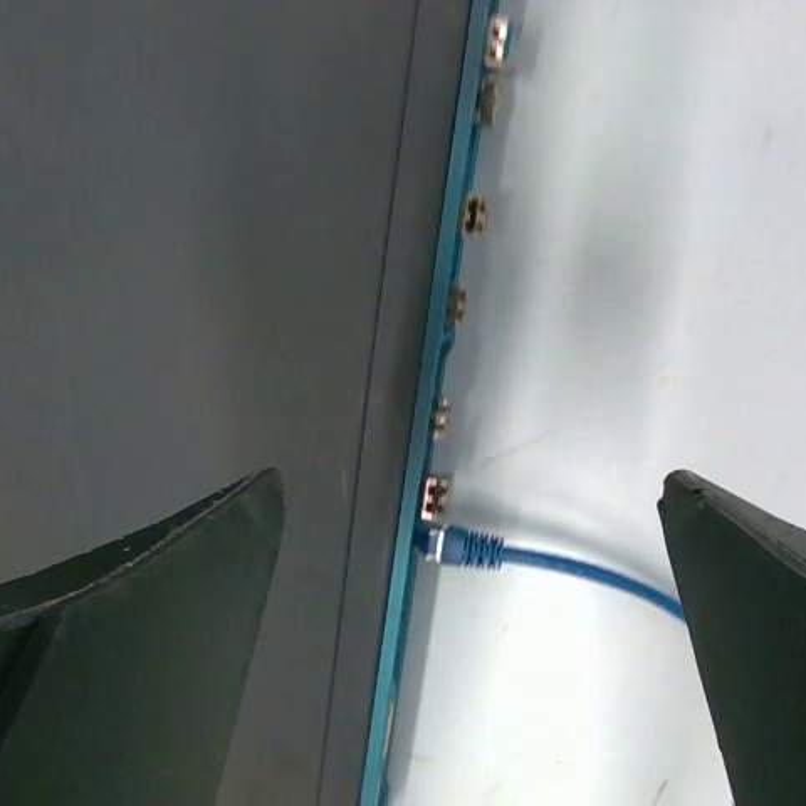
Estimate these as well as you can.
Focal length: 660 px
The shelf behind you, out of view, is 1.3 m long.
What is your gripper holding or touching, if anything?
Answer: Nothing appears to be held between the gripper's fingers.
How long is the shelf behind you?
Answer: The shelf behind you is 1.3 m long.
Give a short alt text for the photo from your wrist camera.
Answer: Cable beside a teal-edged panel
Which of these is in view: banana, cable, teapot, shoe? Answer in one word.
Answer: Cable
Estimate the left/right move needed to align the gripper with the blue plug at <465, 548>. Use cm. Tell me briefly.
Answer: 0.3 cm left, more or less.
